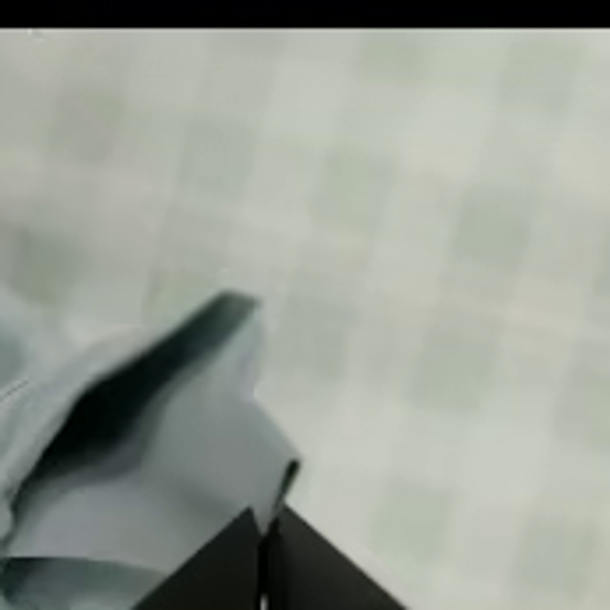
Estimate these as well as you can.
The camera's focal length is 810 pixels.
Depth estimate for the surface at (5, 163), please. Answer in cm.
Around 46.6 cm.
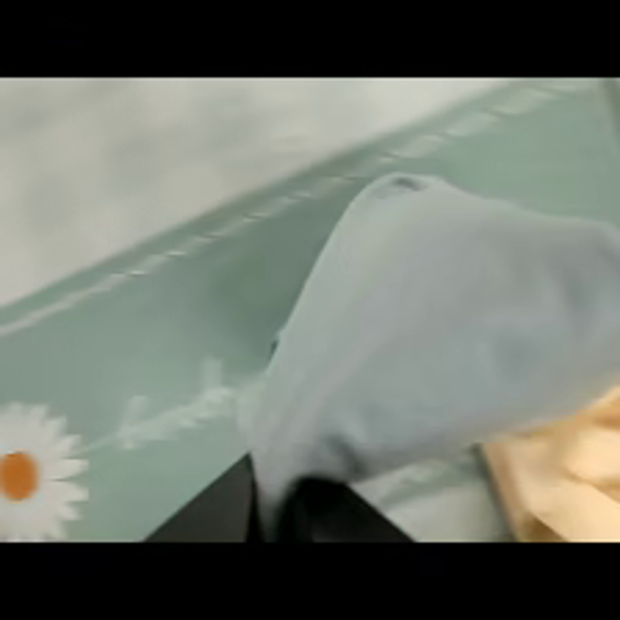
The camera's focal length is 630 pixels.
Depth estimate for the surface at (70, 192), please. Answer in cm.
Around 50.7 cm.
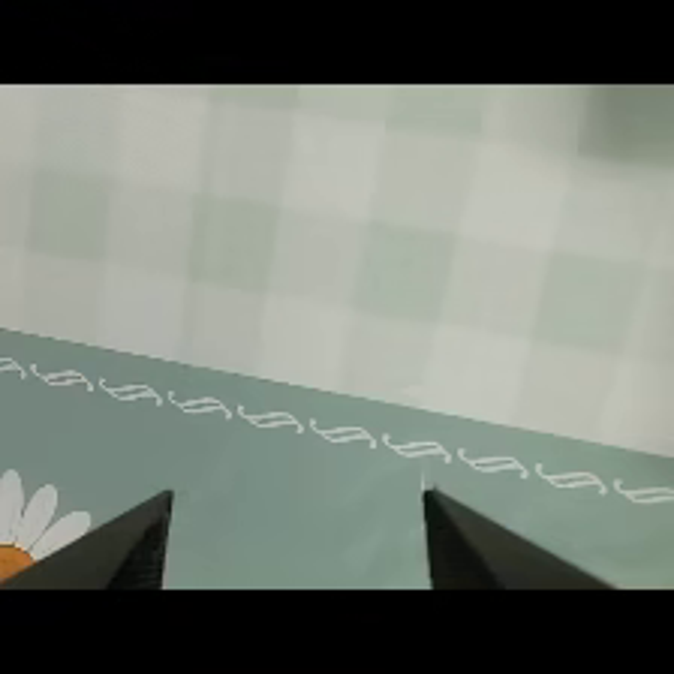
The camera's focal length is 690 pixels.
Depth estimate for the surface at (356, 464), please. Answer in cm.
Around 33.2 cm.
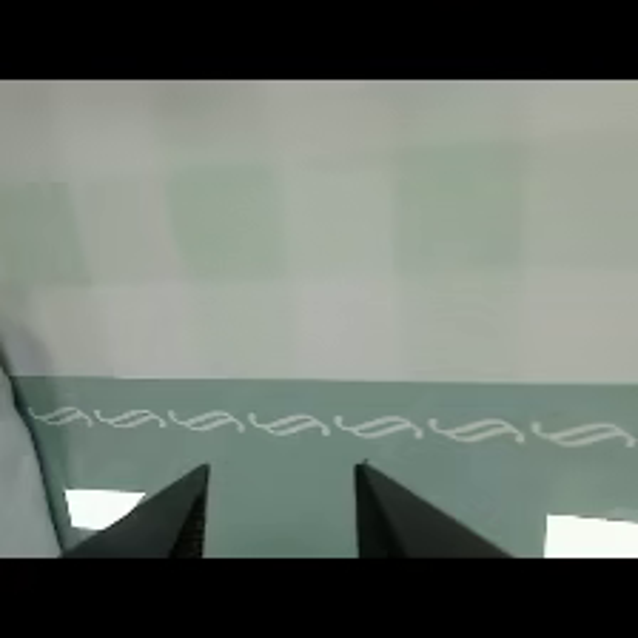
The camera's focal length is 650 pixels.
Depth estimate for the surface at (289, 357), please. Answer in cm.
Around 25.3 cm.
